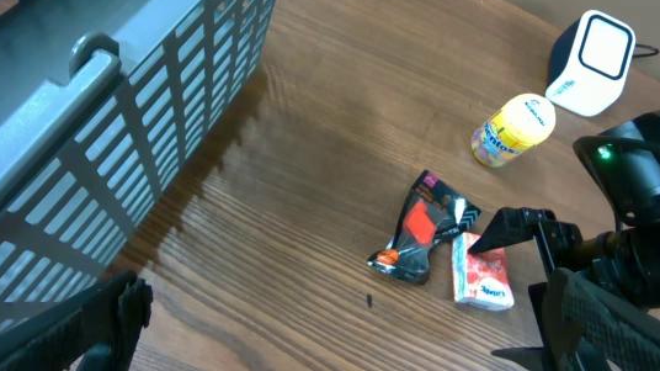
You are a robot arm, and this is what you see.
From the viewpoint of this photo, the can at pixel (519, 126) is 44 cm away.
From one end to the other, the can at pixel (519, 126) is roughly 10 cm.
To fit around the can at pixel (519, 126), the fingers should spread 5 cm.
